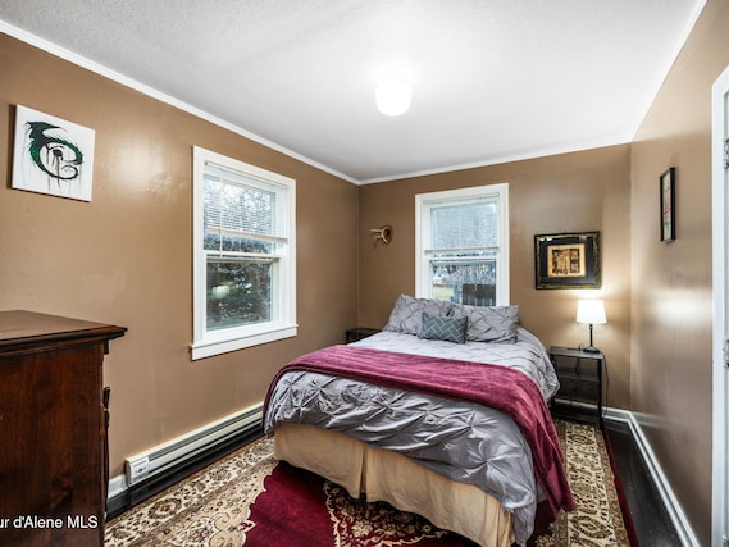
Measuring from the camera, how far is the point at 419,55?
1887mm

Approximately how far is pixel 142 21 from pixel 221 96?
0.71 meters

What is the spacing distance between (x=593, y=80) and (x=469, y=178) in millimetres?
1668

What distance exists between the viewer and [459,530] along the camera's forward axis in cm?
160

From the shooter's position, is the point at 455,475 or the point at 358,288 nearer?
the point at 455,475

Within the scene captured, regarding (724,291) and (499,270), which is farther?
(499,270)

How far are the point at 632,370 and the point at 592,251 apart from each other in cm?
112

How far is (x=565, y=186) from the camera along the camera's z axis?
3.23 meters

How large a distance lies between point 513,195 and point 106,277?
3575 millimetres

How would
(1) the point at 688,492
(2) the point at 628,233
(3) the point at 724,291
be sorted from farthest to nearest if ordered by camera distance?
(2) the point at 628,233
(1) the point at 688,492
(3) the point at 724,291

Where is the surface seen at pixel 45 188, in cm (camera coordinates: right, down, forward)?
(-173, -46, 185)

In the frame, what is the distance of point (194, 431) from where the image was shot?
8.30 feet

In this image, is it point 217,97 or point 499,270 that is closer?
point 217,97

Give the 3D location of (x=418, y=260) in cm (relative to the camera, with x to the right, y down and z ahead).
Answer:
(67, -16, 401)

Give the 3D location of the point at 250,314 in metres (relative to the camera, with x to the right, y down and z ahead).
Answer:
(-1.06, 0.39, 3.14)

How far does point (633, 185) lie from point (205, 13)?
342 cm

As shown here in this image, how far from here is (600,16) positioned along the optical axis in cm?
157

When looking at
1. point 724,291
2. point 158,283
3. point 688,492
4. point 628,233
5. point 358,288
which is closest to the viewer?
point 724,291

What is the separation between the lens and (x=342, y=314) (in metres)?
4.18

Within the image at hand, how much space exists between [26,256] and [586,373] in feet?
13.7

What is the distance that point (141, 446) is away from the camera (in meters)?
2.23

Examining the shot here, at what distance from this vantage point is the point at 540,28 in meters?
1.66

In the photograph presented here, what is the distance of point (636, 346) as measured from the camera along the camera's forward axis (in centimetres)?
276
